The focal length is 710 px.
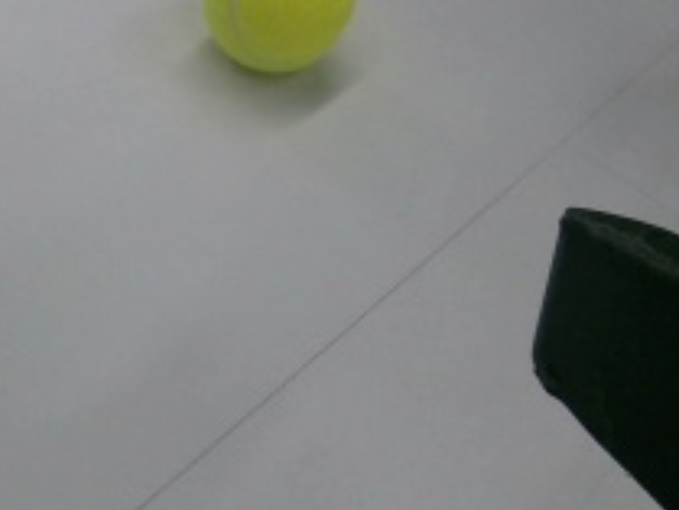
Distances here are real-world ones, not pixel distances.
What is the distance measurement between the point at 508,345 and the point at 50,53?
0.233 meters

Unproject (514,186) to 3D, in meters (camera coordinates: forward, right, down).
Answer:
(0.325, 0.072, -0.028)

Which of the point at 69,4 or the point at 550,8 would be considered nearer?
the point at 69,4

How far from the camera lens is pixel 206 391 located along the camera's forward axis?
0.225 meters

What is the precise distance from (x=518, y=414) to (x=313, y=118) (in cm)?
15.3

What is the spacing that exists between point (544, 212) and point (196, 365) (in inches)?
6.54

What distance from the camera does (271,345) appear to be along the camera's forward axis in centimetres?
24.2

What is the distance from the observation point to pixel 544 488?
23.5cm

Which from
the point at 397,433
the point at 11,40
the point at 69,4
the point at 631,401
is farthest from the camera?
the point at 69,4

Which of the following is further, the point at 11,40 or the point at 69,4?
the point at 69,4

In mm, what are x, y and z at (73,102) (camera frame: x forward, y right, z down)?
(294, -115, -67)

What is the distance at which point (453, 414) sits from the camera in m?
0.245

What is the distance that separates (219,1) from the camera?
0.975 feet

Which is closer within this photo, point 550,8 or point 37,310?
point 37,310

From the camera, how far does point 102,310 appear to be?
234 millimetres

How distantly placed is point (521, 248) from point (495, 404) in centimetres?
7.6

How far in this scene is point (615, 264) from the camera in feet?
0.301

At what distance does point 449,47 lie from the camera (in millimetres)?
381

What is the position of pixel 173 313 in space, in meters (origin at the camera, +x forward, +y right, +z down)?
(0.241, -0.058, 0.020)

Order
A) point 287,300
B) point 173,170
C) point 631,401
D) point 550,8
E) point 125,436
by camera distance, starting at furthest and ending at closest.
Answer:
point 550,8
point 173,170
point 287,300
point 125,436
point 631,401

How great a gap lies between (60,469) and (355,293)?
123 millimetres

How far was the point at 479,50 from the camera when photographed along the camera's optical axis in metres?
0.385

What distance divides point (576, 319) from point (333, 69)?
10.64 inches
